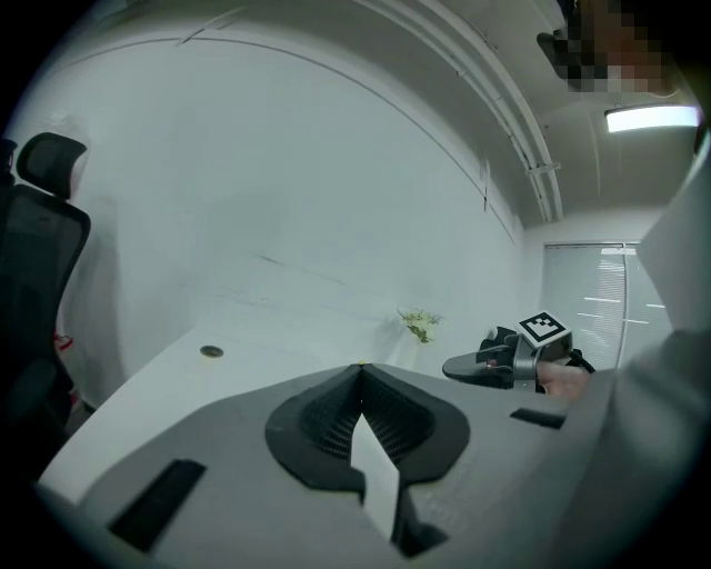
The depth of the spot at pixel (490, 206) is 124.6 cm.
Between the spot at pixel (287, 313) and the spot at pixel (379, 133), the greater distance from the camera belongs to the spot at pixel (379, 133).
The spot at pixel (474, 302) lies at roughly 114.7 cm from the camera.
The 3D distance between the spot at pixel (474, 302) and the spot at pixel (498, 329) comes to 51.9 cm.
